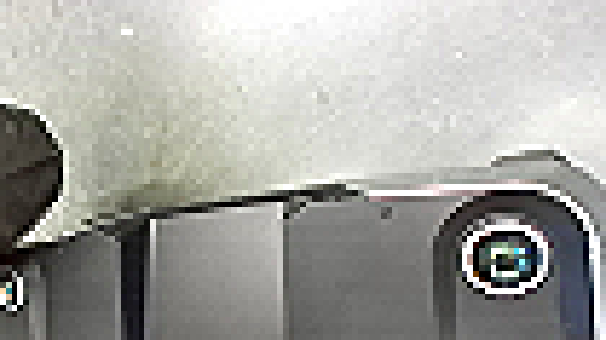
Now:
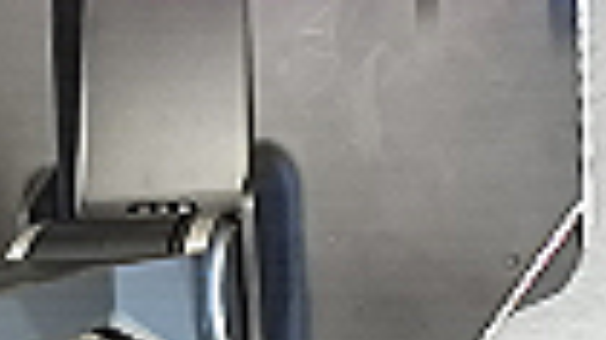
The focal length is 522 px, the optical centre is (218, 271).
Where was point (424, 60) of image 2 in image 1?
out of view
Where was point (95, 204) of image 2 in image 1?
out of view
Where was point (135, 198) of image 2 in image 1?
out of view
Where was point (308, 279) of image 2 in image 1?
out of view
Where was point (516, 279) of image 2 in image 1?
out of view
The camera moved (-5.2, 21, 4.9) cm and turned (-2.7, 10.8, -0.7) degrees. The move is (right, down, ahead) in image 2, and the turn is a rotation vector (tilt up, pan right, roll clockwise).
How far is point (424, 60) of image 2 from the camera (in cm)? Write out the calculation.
Match in image 1: out of view, so can't triangulate
Estimated depth ≈ 36.9 cm
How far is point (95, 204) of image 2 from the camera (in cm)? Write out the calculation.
Match in image 1: out of view, so can't triangulate
Estimated depth ≈ 50.7 cm
